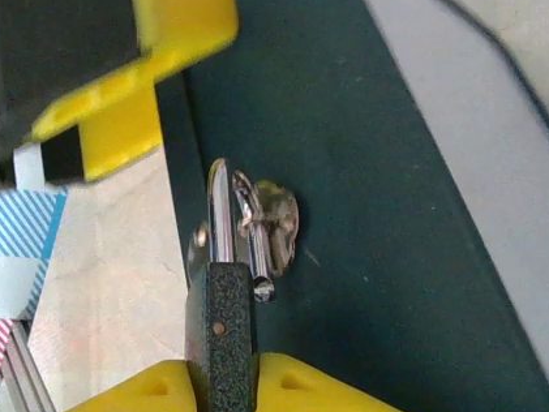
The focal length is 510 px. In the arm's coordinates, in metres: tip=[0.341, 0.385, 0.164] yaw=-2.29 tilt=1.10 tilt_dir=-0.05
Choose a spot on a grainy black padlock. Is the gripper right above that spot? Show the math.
Grainy black padlock: pixel (223, 312)
Where the gripper would land: (545, 373)
Offset right in the image ≈ 0.010 m, after correcting for the viewing angle (in raw pixels, the point is left of the landing spot)
Offset up in the image ≈ 0.013 m
Image right, in the arm's axes = (cos(yaw), sin(yaw)) = (cos(-2.29), sin(-2.29)) = (-0.659, -0.752)
Image up, in the arm's axes = (-sin(yaw), cos(yaw)) = (0.752, -0.659)
Move = offset right × image right + offset up × image up = 0.010 × (-0.659, -0.752) + 0.013 × (0.752, -0.659) = (0.003, -0.016) m
New position = tip + move = (0.341, 0.385) + (0.003, -0.016) = (0.344, 0.369) m
Length of the move = √(0.003² + (-0.016)²) = 0.016 m
Lined up (within 0.02 m)? 0.016 < 0.02, so yes
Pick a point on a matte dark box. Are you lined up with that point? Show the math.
Matte dark box: pixel (393, 273)
Where the gripper would land: (545, 373)
Offset right in the image ≈ 0.024 m, after correcting for the viewing angle (in raw pixels, the point is left of the landing spot)
Offset up in the image ≈ 0.020 m
Image right, in the arm's axes = (cos(yaw), sin(yaw)) = (cos(-2.29), sin(-2.29)) = (-0.659, -0.752)
Image up, in the arm's axes = (-sin(yaw), cos(yaw)) = (0.752, -0.659)
Move = offset right × image right + offset up × image up = 0.024 × (-0.659, -0.752) + 0.020 × (0.752, -0.659) = (-0.001, -0.031) m
New position = tip + move = (0.341, 0.385) + (-0.001, -0.031) = (0.340, 0.354) m
Length of the move = √((-0.001)² + (-0.031)²) = 0.031 m
Lined up (within 0.02 m)? 0.031 ≥ 0.02, so no
